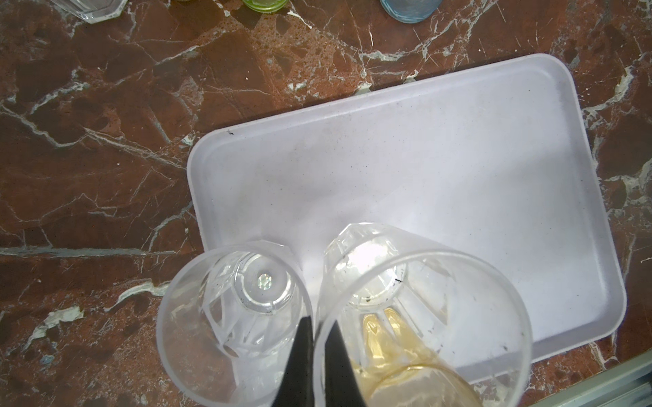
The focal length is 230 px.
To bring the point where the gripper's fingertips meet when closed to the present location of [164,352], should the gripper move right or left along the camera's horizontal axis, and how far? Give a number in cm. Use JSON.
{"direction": "left", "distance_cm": 8.5}

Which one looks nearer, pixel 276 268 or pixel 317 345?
pixel 317 345

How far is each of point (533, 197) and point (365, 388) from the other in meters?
0.250

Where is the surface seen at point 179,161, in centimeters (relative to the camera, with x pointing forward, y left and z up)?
(21.5, 13.6, 3.6)

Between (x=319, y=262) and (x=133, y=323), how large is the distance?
0.177m

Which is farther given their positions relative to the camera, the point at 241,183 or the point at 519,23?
the point at 519,23

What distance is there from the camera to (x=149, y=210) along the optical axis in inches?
8.33

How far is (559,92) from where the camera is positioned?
0.236 m

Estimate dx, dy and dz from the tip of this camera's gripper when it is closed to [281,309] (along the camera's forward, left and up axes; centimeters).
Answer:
(11.8, 4.0, -4.2)

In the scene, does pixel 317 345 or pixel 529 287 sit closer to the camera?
pixel 317 345

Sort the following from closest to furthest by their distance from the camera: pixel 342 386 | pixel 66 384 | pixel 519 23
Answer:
pixel 342 386 → pixel 66 384 → pixel 519 23

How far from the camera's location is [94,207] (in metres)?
0.208

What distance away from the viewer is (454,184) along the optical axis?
0.229 metres

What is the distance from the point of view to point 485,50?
0.238 metres

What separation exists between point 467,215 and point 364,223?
105mm

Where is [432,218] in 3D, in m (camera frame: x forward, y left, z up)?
(0.227, -0.107, -0.015)

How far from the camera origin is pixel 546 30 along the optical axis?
244 millimetres

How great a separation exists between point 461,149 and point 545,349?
0.201m

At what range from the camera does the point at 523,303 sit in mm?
229

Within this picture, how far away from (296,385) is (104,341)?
0.250 meters

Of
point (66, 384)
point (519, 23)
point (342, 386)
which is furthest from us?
point (519, 23)

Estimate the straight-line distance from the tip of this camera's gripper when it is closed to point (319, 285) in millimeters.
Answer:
126

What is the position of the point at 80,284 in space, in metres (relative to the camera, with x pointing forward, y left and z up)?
(0.206, 0.220, -0.069)

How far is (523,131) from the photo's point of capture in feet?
0.773

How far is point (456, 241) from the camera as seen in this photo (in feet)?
0.748

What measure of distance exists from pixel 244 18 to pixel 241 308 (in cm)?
25.6

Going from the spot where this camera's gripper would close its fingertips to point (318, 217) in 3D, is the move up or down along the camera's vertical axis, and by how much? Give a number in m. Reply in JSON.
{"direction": "up", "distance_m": 0.037}
